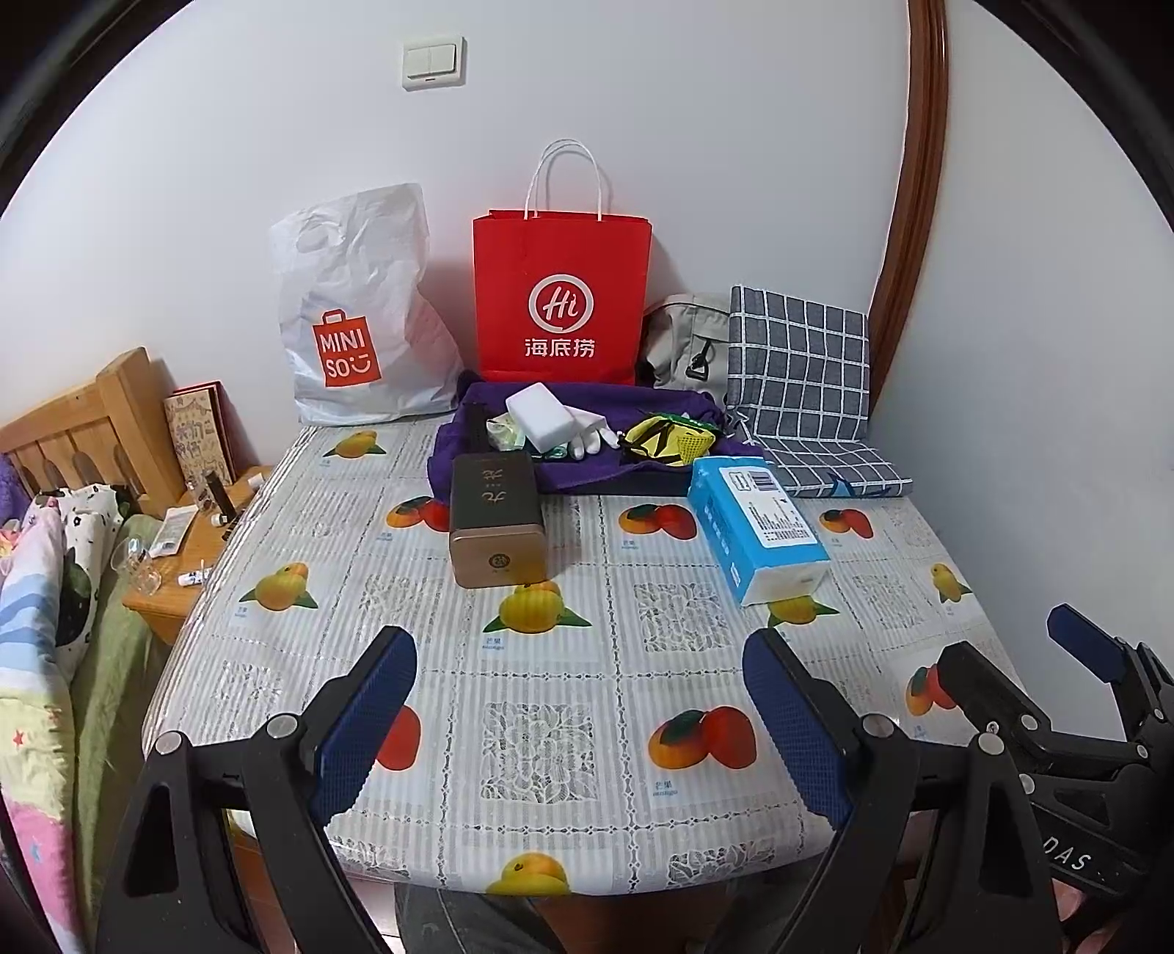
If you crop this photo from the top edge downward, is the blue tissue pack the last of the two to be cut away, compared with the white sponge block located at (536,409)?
Yes.

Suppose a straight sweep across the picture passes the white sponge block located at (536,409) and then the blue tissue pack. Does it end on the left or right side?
Right.

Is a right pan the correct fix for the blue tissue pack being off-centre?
Yes.

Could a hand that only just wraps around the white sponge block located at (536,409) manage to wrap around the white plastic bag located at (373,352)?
No.

